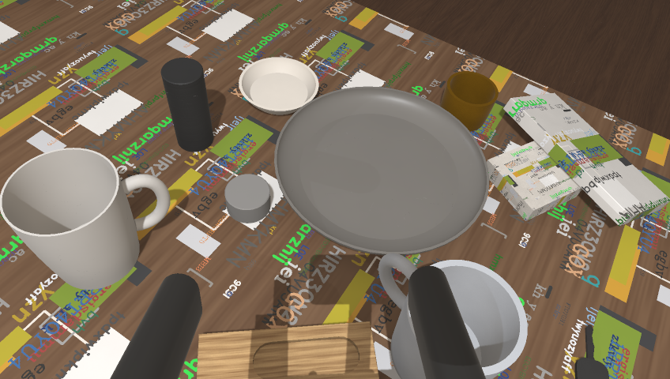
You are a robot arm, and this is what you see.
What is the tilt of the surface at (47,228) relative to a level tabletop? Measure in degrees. around 85°
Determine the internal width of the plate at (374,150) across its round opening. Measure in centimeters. around 19.7 centimeters
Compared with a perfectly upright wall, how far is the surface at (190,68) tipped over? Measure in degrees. around 90°
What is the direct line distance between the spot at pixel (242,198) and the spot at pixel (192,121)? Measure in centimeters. around 8.7 centimeters
